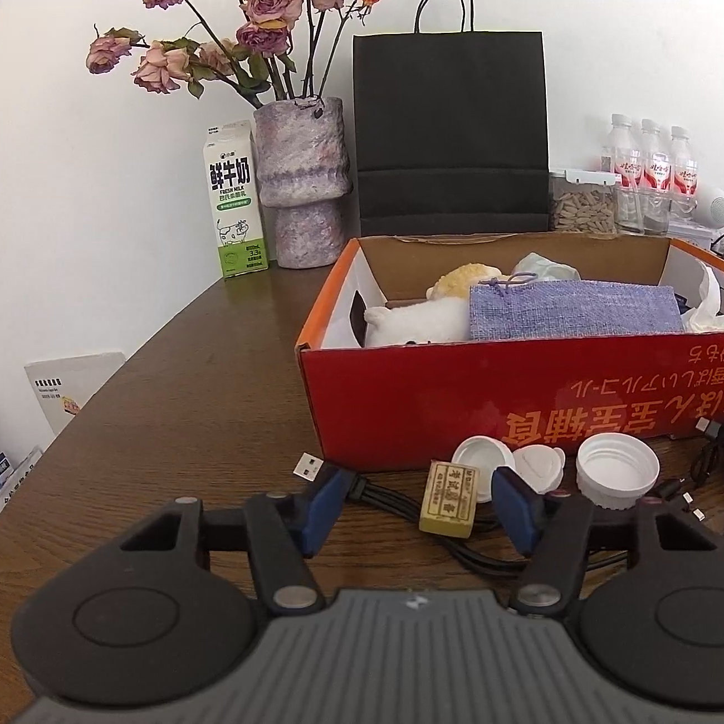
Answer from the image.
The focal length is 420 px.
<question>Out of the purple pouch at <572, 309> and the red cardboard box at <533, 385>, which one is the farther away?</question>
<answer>purple pouch</answer>
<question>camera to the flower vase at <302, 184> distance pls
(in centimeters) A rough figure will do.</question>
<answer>49</answer>
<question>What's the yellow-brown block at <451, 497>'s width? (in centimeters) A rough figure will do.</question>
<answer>2</answer>
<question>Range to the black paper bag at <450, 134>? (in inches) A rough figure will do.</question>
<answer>19</answer>
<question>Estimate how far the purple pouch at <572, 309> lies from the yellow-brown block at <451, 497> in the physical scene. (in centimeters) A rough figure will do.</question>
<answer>14</answer>
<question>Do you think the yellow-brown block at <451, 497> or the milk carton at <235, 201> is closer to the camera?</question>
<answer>yellow-brown block</answer>
